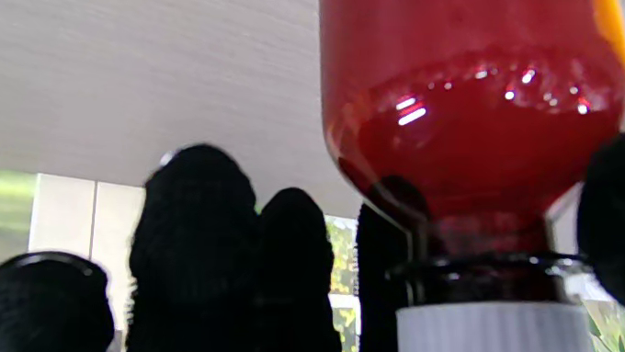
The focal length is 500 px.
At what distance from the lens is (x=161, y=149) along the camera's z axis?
0.321m

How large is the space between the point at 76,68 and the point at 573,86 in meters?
0.214

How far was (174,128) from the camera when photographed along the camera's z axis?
0.961 feet

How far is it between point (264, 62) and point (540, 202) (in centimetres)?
17.2

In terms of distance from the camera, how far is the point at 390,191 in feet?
0.297

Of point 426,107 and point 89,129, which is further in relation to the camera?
point 89,129

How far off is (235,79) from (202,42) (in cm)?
3.2

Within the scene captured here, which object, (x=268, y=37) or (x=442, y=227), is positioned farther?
(x=268, y=37)

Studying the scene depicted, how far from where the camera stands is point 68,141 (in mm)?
301

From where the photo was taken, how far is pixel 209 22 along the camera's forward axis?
20.6 centimetres

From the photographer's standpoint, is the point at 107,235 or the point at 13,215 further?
the point at 107,235

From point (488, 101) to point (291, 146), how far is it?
0.242 metres

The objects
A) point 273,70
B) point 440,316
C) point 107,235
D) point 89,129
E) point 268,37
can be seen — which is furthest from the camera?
point 107,235

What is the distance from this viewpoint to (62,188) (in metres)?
0.359

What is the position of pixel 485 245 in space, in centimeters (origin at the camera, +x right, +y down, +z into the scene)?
(2.7, 1.1, 8.2)

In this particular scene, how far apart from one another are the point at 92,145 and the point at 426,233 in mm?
276

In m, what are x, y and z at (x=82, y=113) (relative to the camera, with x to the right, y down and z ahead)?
(-0.129, -0.035, 0.270)

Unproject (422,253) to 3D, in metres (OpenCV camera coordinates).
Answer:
(0.018, 0.013, 0.086)

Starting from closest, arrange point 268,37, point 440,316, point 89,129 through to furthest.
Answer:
point 440,316
point 268,37
point 89,129

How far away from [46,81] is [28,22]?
0.152 feet

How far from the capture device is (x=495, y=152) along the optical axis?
0.273ft

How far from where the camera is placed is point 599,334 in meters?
0.709

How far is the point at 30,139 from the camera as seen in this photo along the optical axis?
0.296 metres
